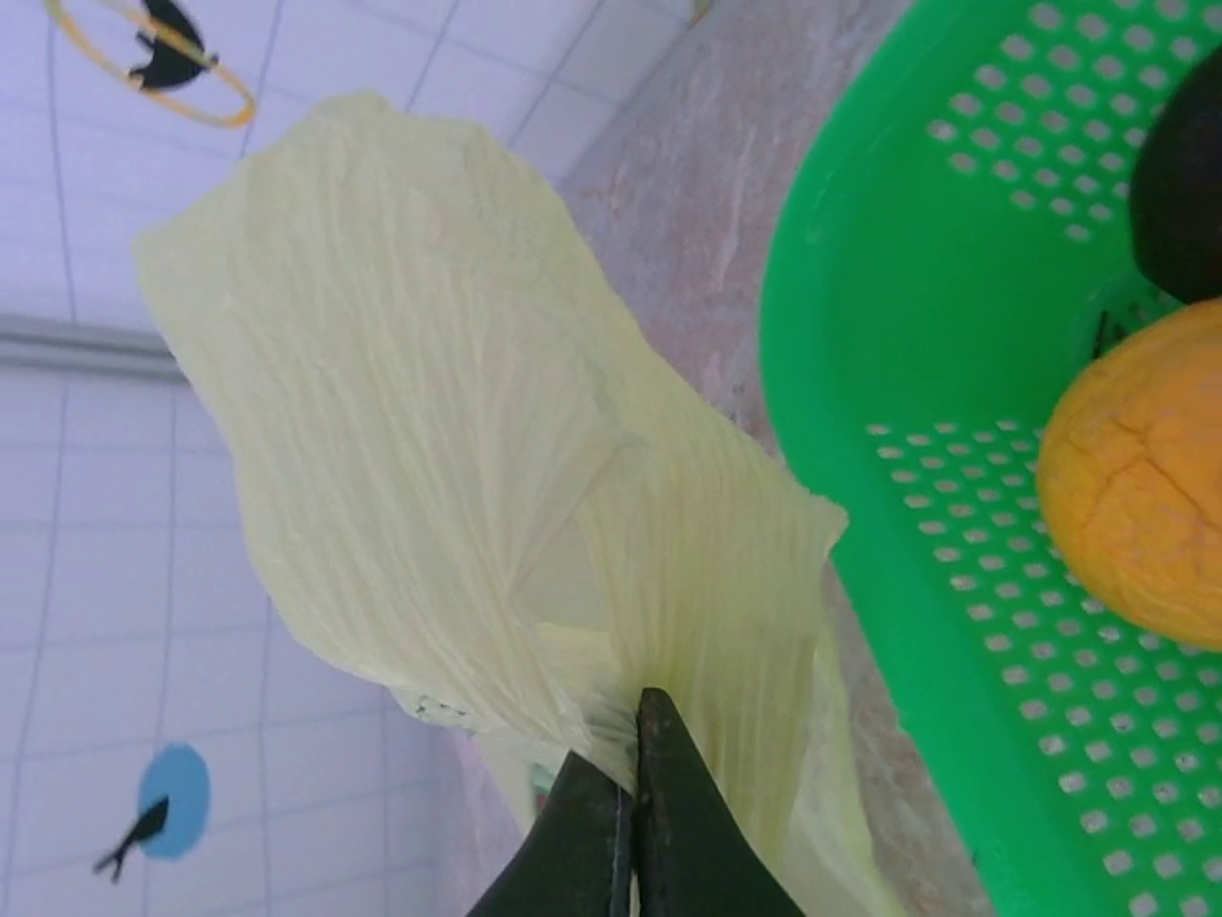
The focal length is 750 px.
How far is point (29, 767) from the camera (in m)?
0.545
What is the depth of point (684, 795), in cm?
6.6
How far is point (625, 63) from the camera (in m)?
0.452
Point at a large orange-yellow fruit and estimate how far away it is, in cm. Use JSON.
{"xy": [1131, 453], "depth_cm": 14.6}
